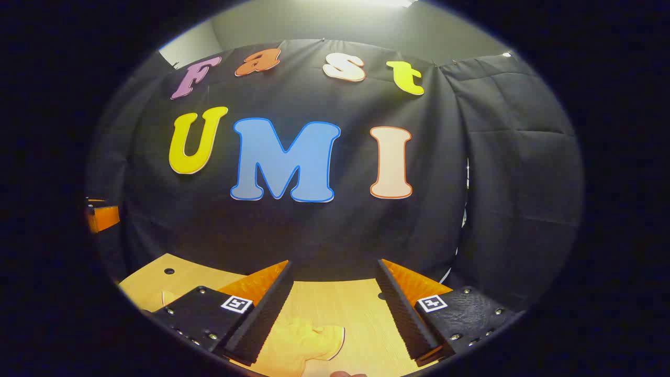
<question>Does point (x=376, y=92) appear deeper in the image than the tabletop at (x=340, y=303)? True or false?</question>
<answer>True</answer>
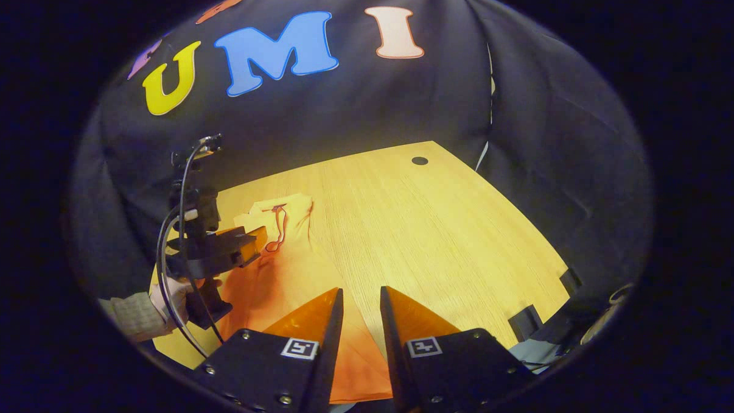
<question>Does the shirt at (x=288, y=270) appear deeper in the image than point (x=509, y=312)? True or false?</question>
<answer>True</answer>
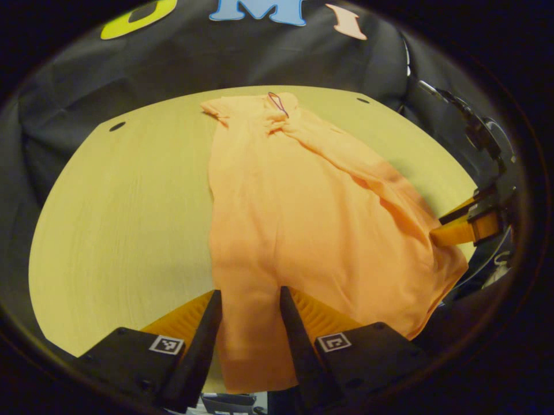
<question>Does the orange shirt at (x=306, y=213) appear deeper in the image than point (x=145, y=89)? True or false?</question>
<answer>False</answer>
